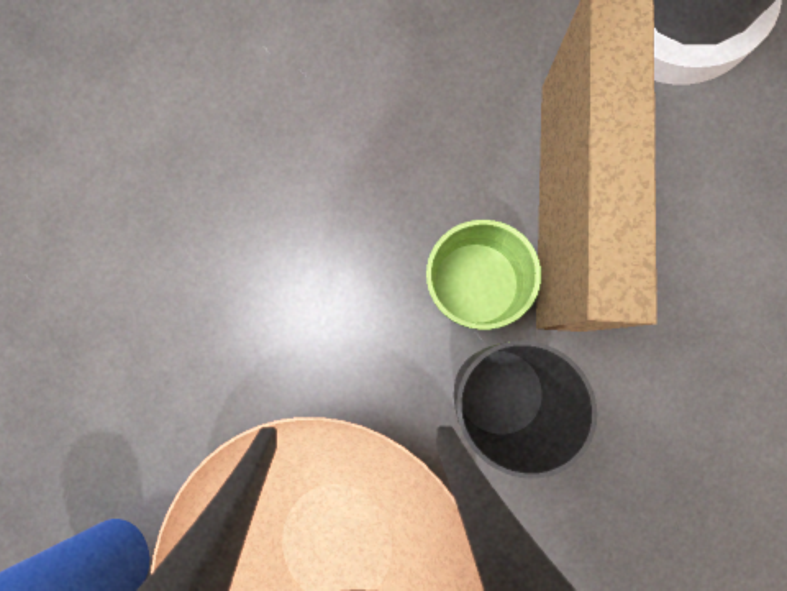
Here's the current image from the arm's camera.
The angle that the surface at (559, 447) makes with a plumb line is 1 degree.
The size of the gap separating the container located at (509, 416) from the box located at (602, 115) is 1.6 cm.
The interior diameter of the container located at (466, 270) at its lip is 5.7 cm.
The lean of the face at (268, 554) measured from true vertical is 51 degrees.
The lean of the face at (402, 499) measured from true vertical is 48 degrees.
